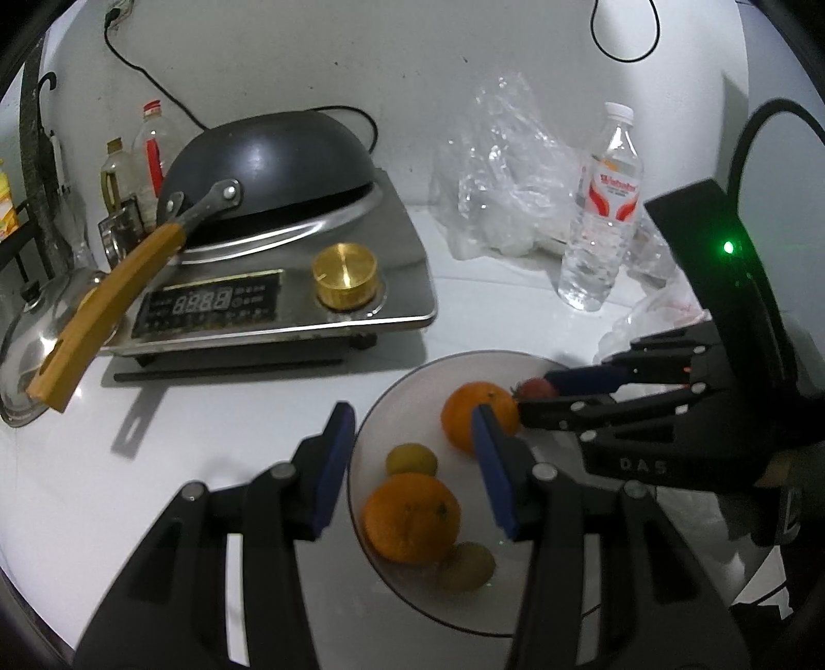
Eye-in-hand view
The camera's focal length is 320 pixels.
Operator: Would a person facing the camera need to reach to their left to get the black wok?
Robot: no
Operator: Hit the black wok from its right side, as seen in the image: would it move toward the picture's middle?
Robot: no
